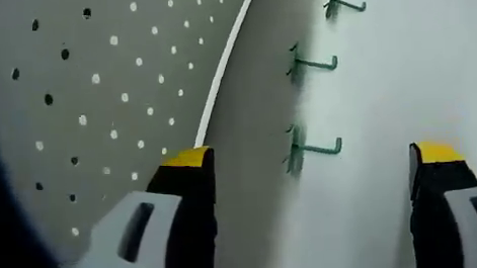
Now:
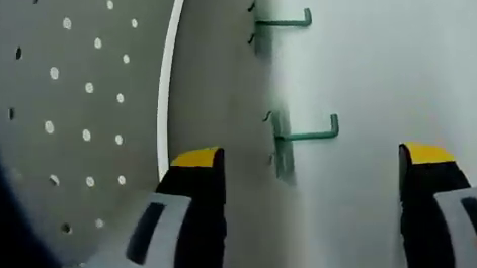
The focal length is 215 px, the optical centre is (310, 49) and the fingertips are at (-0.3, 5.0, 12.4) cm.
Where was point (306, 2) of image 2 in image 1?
[336, 50]
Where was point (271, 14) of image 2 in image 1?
[307, 56]
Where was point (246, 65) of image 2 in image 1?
[282, 89]
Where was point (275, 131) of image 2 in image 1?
[293, 140]
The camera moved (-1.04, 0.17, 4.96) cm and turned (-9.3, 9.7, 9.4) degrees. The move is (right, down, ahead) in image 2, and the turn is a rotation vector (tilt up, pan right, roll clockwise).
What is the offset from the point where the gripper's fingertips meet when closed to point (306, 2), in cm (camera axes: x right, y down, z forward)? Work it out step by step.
In image 1: (336, 50)
Lens distortion: small
Without the rotation = (336, 50) rotated by (9.3, -9.7, -9.4) degrees = (297, 14)
Shift in y = 14 − 2 = 12 px
Pixels from centre = 14 − 49 = -35 px
Depth = (focal length × move down − pixels from centre × move ahead) ÷ shift = (215 × 0.17 − (-35) × 4.96) ÷ 12 = (36.55 − (-173.6)) ÷ 12 = 210.15 ÷ 12 = 17.5 cm
Right of the camera = (x − centre x) × depth ÷ focal length = (306 − 310) × 17.5 ÷ 215 = -0.3 cm
Down from the camera = (y − centre y) × depth ÷ focal length = (2 − 49) × 17.5 ÷ 215 = -3.8 cm
Offset = (right, down, depth) − fingertips = (-0.3, -3.8, 17.5) − (-0.3, 5.0, 12.4) = (0.0, -8.8, 5.1) cm
Between the fingers? no
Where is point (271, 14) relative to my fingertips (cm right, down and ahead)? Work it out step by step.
In image 1: (307, 56)
Lens distortion: small
Without the rotation = (307, 56) rotated by (9.3, -9.7, -9.4) degrees = (268, 24)
Shift in y = 24 − 14 = 10 px
Pixels from centre = 24 − 49 = -25 px
Depth = (focal length × move down − pixels from centre × move ahead) ÷ shift = (215 × 0.17 − (-25) × 4.96) ÷ 10 = (36.55 − (-124)) ÷ 10 = 160.55 ÷ 10 = 16.1 cm
Right of the camera = (x − centre x) × depth ÷ focal length = (271 − 310) × 16.1 ÷ 215 = -2.9 cm
Down from the camera = (y − centre y) × depth ÷ focal length = (14 − 49) × 16.1 ÷ 215 = -2.6 cm
Offset = (right, down, depth) − fingertips = (-2.9, -2.6, 16.1) − (-0.3, 5.0, 12.4) = (-2.6, -7.6, 3.7) cm
Between the fingers? no
